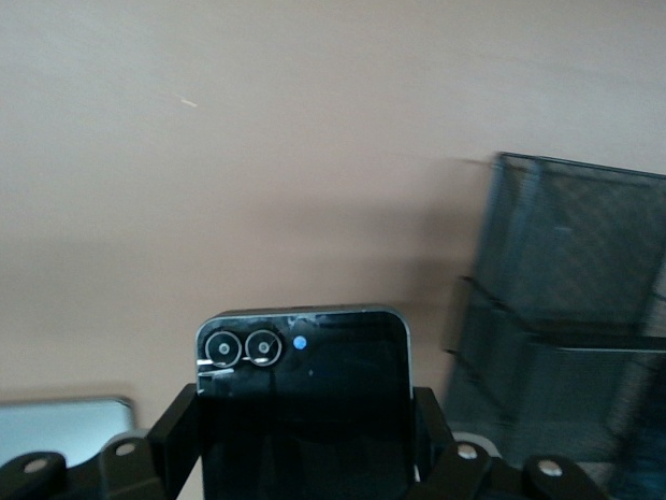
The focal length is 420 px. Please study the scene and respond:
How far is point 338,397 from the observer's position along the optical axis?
0.481ft

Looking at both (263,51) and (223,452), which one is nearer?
(223,452)

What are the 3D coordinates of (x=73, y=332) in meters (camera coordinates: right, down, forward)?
(-0.253, 0.081, 0.406)

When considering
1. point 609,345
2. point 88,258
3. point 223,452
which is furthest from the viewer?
point 88,258

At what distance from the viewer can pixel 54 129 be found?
1.168ft

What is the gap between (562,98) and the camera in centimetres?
41.2

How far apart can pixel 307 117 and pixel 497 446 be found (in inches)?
13.47

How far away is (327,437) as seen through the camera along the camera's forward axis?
146 millimetres

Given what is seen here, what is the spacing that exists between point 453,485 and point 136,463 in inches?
3.08

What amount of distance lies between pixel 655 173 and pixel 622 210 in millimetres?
50

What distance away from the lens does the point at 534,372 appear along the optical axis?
1.074ft

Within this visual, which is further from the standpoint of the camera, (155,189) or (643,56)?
(643,56)

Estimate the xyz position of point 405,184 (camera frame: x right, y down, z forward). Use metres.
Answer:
(0.072, -0.065, 0.413)

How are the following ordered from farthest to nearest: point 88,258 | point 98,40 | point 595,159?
point 595,159 → point 88,258 → point 98,40

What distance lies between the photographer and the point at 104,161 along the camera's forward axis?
0.369 meters

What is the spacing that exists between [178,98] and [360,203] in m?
0.190

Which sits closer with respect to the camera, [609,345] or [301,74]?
[609,345]

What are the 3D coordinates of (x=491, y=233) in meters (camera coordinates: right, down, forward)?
(0.163, -0.017, 0.424)

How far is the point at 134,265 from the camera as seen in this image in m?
0.397

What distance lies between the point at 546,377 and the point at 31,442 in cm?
49.6

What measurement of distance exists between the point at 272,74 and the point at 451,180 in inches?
7.88

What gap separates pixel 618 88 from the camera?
417 millimetres

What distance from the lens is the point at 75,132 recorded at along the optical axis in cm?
35.9
